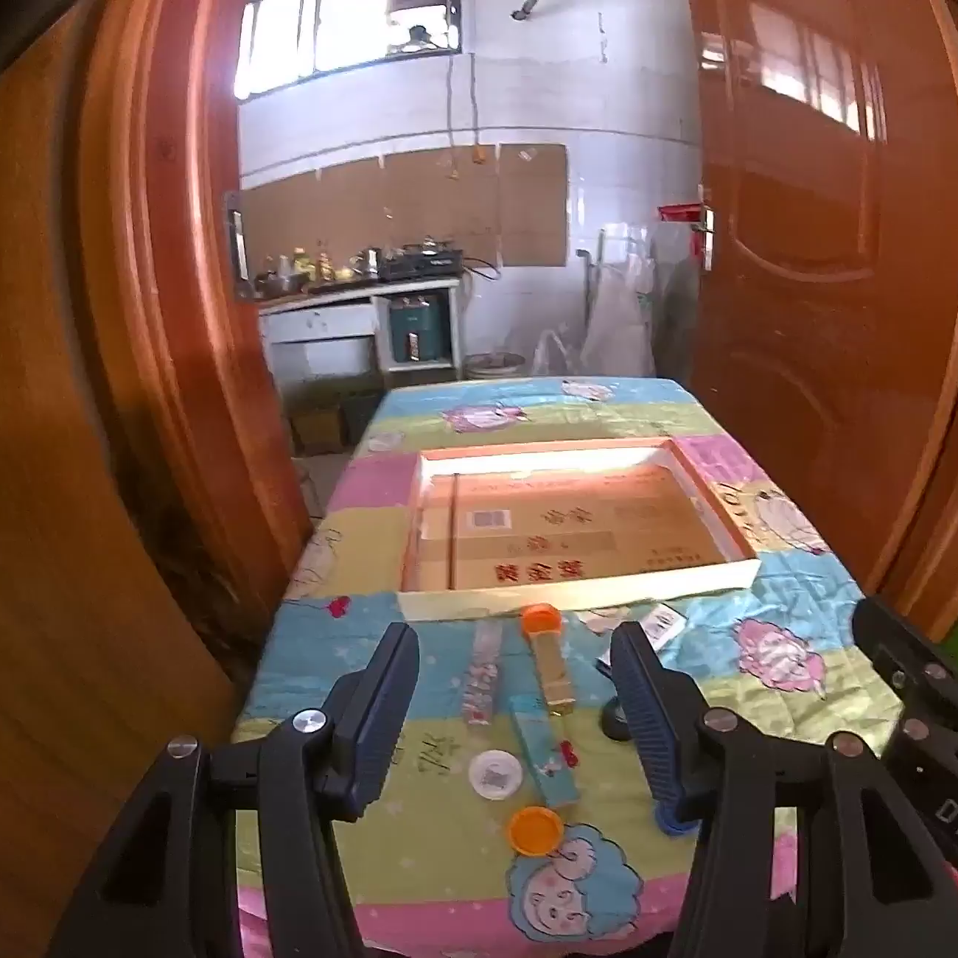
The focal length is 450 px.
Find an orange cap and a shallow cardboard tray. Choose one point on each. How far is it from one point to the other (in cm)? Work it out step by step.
Orange cap: pixel (541, 618), depth ~ 33.4 cm
Shallow cardboard tray: pixel (572, 590), depth ~ 33.9 cm
Offset across the image ~ 3.2 cm
Depth offset = 33.9 - 33.4 = 0.5 cm
Straight-line distance = sqrt(offset across the image**2 + depth offset**2) = sqrt(3.2**2 + 0.5**2) = 3.2 cm
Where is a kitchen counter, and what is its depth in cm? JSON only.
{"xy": [351, 295], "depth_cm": 155.4}
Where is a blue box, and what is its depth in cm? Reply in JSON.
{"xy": [544, 752], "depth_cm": 24.7}
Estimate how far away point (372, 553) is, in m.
0.413
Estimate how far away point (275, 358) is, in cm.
173.1
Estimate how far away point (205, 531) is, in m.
0.288
